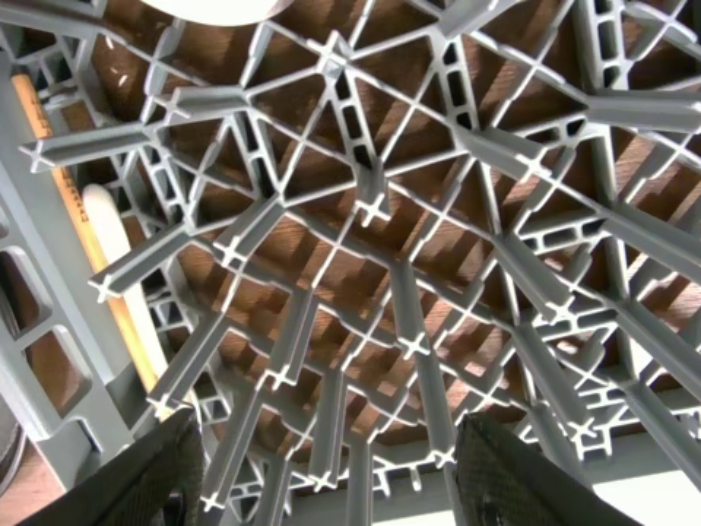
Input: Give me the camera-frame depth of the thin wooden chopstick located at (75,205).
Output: 23 cm
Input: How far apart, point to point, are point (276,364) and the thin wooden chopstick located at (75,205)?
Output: 14 cm
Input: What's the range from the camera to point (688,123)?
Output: 15 cm
